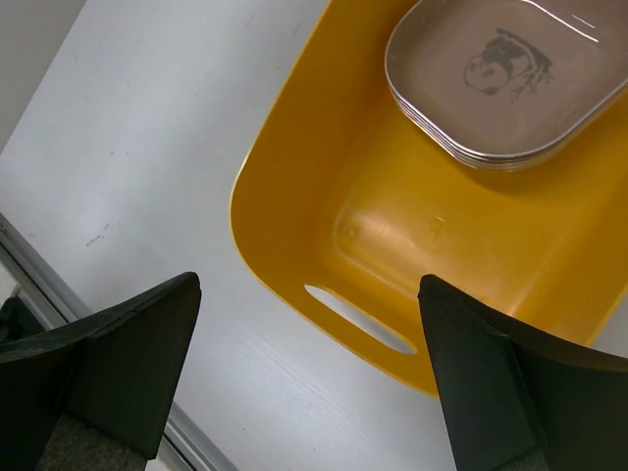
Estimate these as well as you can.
Looking at the spot at pixel 316,30 and the spot at pixel 324,262, the one further back is the spot at pixel 324,262.
Looking at the spot at pixel 104,116 and the spot at pixel 436,176, the one further back is the spot at pixel 104,116.
Looking at the spot at pixel 611,309 and the spot at pixel 429,32, the one further back is the spot at pixel 429,32.
